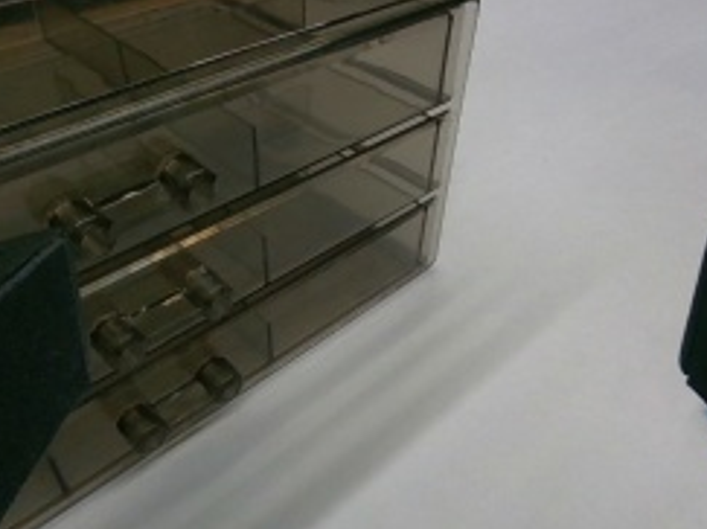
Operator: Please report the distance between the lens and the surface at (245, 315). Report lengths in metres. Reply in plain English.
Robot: That's 0.184 m.
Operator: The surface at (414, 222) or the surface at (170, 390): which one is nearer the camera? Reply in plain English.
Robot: Should be the surface at (170, 390).
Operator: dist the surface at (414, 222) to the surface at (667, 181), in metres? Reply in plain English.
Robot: Best guess: 0.155 m.
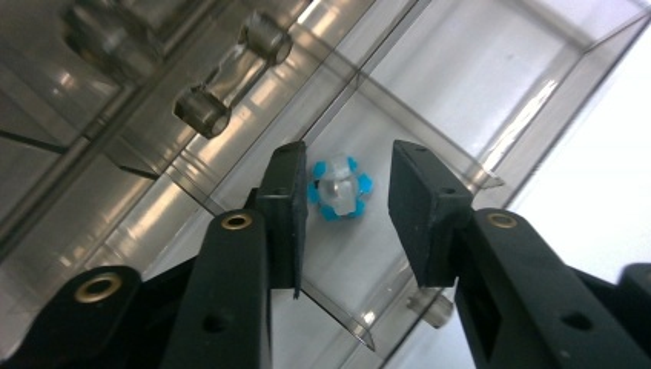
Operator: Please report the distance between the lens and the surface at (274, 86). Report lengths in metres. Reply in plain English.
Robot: That's 0.140 m.
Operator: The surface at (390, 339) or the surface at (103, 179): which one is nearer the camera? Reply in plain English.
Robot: Should be the surface at (103, 179).
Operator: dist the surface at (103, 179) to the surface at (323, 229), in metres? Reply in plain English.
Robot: Best guess: 0.077 m.
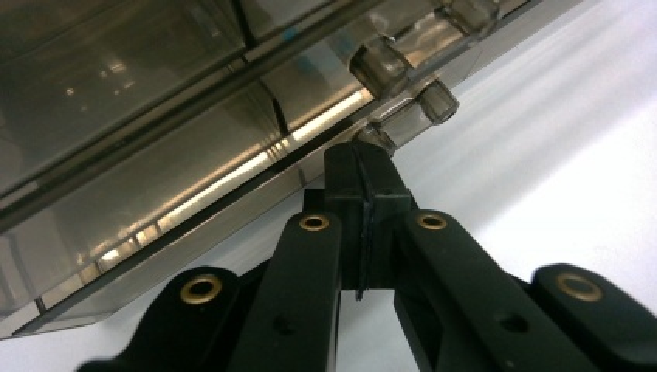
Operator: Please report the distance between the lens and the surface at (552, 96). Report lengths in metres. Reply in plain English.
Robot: That's 0.129 m.
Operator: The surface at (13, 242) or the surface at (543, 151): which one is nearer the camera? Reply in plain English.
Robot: Should be the surface at (13, 242).
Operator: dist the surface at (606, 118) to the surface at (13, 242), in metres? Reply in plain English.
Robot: Best guess: 0.175 m.
